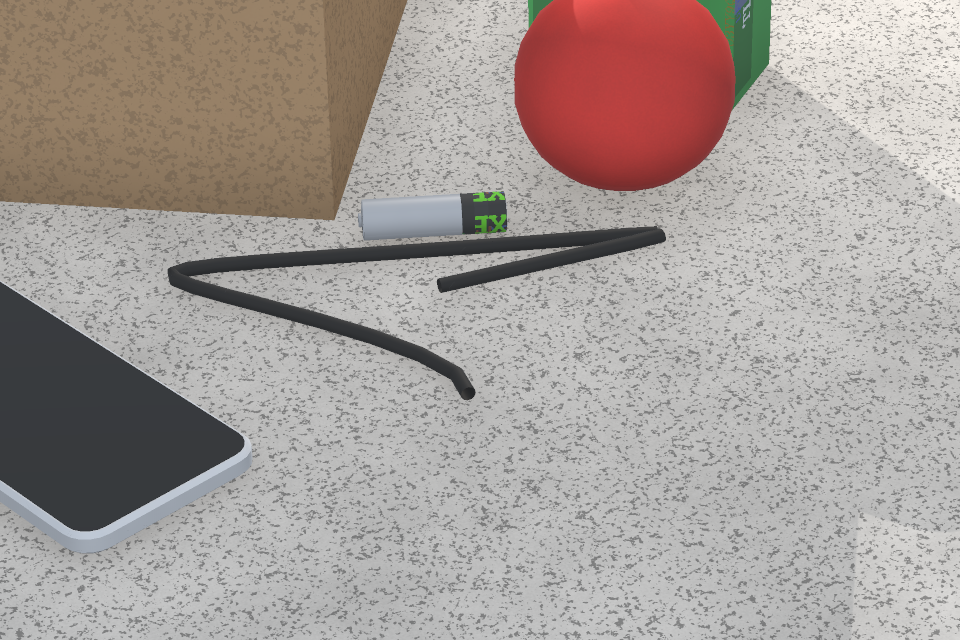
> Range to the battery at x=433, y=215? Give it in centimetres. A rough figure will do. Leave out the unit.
107
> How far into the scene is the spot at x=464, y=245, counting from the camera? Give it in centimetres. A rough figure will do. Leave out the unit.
107
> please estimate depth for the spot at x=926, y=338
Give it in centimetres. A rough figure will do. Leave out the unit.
103
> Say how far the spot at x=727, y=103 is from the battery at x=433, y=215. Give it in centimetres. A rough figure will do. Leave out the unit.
11
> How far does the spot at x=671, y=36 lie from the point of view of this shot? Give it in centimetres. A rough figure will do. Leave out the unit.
106
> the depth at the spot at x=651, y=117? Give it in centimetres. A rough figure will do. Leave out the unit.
106
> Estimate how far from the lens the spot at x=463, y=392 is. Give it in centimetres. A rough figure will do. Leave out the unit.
100
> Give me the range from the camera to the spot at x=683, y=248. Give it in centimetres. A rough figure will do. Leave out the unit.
107
